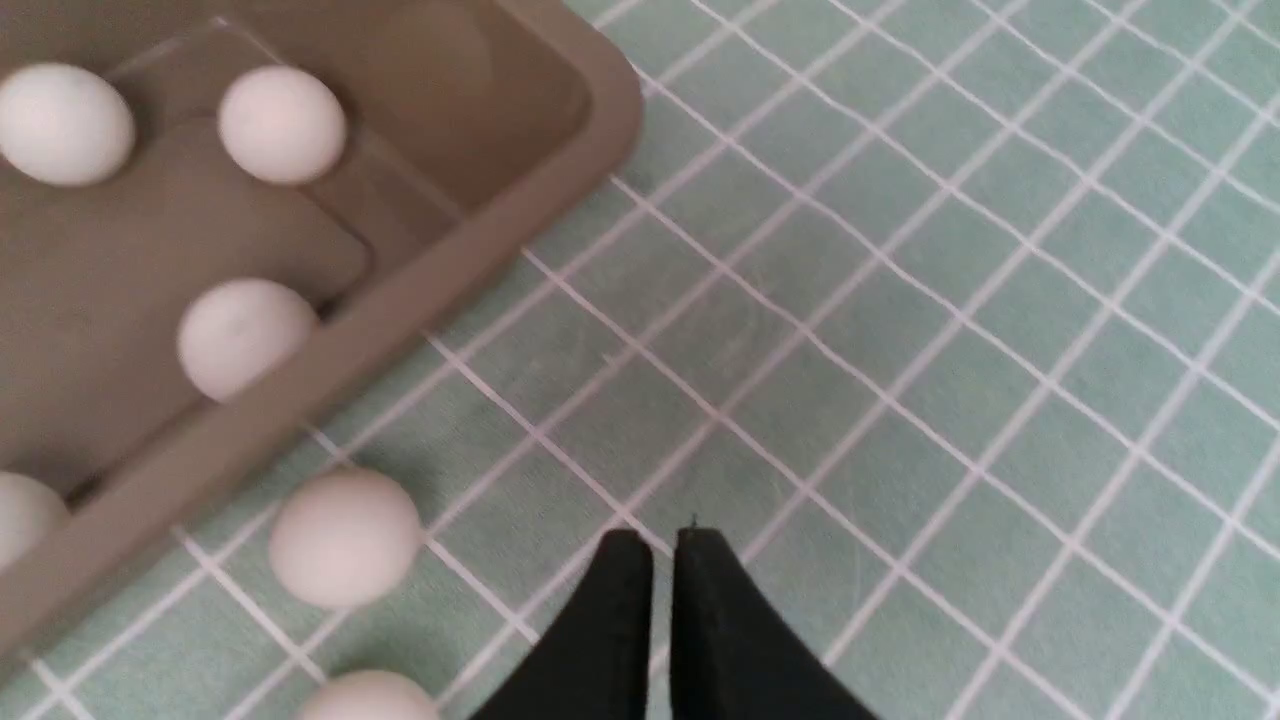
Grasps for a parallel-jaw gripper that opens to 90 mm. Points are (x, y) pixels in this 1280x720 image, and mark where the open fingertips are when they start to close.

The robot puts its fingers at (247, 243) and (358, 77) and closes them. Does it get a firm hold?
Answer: No

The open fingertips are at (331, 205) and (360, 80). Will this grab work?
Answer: No

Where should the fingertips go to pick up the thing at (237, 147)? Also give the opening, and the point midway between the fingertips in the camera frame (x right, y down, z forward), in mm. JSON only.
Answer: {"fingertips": [[246, 239], [304, 67]], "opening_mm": 77, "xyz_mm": [-128, -78, 317]}

